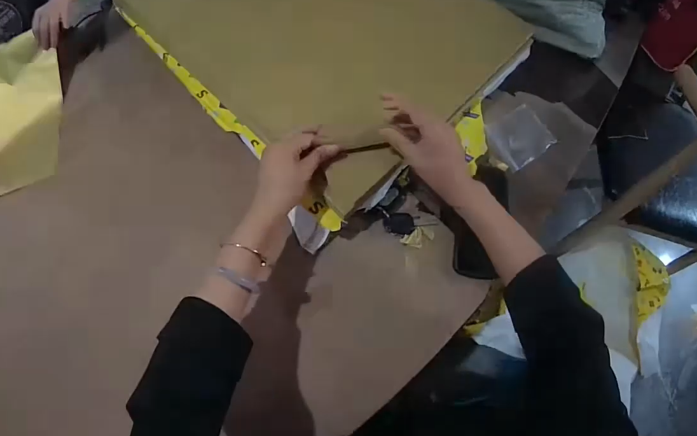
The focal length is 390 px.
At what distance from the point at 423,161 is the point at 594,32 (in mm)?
590

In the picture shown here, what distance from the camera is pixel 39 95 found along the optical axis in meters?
0.560

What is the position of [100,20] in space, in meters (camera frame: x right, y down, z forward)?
(-0.550, -0.452, 0.669)

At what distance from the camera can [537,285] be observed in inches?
15.29

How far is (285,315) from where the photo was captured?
0.485m

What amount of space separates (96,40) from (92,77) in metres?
0.102

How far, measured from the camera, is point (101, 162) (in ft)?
1.982

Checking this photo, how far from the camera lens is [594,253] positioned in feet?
3.048

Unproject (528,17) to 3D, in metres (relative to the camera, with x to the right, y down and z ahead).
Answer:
(0.355, -0.371, 0.614)

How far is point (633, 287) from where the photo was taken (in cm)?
86.2

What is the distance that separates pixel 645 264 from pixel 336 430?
832mm

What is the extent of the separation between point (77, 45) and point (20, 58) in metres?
0.133

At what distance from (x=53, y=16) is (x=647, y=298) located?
159.9cm

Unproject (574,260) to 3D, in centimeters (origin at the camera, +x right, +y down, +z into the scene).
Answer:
(63.7, 12.0, 95.5)

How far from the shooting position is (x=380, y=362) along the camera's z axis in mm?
467

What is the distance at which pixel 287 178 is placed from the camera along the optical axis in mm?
429

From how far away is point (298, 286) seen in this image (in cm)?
50.0
